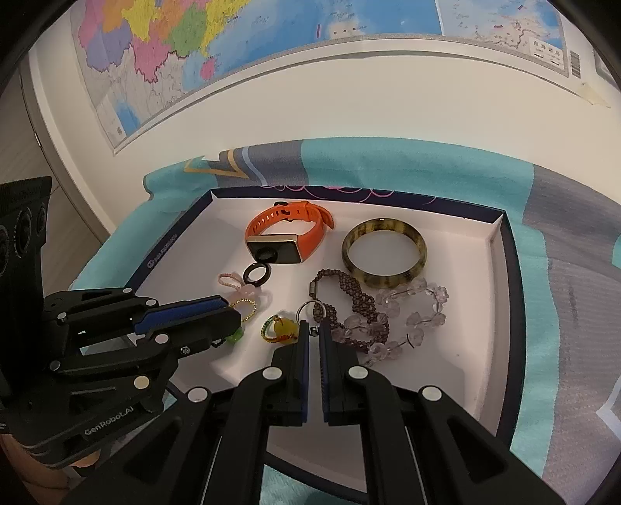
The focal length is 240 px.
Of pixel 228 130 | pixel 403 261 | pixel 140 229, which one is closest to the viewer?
pixel 403 261

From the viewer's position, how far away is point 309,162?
0.827 feet

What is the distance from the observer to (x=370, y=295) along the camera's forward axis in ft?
0.488

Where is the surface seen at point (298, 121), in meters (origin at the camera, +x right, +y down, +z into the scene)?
(-0.016, -0.173, 0.241)

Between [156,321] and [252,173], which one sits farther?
[252,173]

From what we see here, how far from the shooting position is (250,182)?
32.1 centimetres

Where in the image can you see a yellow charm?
(283, 328)

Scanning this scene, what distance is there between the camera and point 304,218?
0.691 feet

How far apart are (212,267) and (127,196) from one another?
0.746m

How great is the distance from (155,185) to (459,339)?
576mm

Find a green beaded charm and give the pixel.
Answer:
(235, 336)

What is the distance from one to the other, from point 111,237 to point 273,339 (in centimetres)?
45.5

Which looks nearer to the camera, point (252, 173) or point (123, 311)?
point (123, 311)

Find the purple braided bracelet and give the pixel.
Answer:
(353,292)

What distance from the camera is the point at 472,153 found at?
171 mm

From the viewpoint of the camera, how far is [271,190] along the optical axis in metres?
0.220

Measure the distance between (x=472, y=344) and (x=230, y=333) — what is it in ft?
0.470

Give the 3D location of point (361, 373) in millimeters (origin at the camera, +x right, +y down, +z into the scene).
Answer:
(18, 38, 78)

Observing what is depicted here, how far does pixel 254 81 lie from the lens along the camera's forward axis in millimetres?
214

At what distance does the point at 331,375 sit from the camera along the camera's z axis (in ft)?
0.261
